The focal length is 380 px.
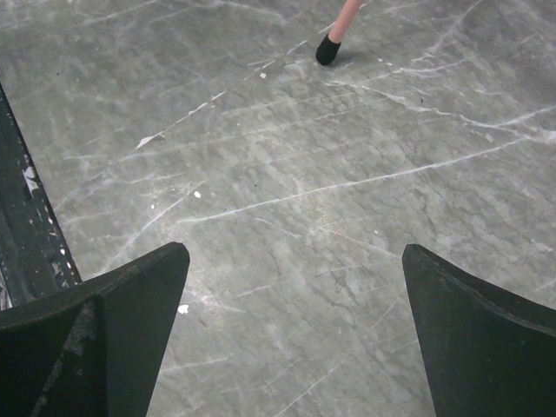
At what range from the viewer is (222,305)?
13.09 inches

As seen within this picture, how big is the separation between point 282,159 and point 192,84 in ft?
0.451

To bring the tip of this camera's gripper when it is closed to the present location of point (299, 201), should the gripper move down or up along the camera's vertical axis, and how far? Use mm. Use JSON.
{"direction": "up", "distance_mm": 25}

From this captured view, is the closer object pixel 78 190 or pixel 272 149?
pixel 272 149

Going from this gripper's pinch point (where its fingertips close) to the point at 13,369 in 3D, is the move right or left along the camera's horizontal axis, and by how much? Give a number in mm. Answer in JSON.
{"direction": "left", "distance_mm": 52}

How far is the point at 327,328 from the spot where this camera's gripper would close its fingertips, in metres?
0.182

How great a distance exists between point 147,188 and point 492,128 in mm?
334

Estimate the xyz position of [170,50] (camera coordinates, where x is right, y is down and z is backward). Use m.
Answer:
(-0.120, -0.177, -0.431)

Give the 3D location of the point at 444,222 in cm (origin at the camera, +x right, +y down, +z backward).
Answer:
(14.4, 1.2, -31.4)

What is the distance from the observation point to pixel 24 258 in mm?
383

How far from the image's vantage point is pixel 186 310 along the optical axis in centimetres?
33.8

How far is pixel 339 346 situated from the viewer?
303mm

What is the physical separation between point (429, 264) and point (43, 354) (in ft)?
0.330

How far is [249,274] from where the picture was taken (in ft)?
1.100

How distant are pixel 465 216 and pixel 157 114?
0.321 metres

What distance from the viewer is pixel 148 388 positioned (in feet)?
0.397

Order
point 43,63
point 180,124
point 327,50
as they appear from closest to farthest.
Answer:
point 327,50 → point 180,124 → point 43,63

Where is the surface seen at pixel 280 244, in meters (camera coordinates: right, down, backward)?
(0.003, 0.032, -0.338)

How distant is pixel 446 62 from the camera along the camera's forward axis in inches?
14.16

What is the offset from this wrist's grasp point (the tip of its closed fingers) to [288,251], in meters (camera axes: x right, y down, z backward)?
(0.004, 0.020, -0.186)

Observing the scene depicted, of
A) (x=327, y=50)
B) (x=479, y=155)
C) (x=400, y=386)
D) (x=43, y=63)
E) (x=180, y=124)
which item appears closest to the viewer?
(x=400, y=386)

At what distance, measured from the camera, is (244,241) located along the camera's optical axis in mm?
346

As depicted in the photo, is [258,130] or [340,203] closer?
[340,203]

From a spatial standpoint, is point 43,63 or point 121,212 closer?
point 121,212

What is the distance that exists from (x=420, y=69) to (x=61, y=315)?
0.374m

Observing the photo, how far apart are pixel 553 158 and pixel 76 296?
0.369m

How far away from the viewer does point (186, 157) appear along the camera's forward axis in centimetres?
38.5
